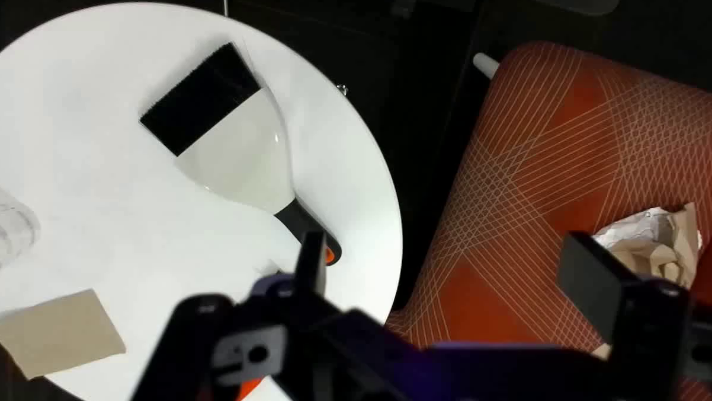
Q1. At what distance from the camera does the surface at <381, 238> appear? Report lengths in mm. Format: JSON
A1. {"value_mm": 573}

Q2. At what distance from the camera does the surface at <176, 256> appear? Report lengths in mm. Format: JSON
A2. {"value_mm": 586}

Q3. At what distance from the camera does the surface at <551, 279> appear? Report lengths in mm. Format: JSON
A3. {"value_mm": 869}

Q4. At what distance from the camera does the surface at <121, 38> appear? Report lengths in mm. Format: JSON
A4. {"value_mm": 492}

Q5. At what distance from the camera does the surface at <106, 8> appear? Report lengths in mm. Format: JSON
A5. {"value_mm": 481}

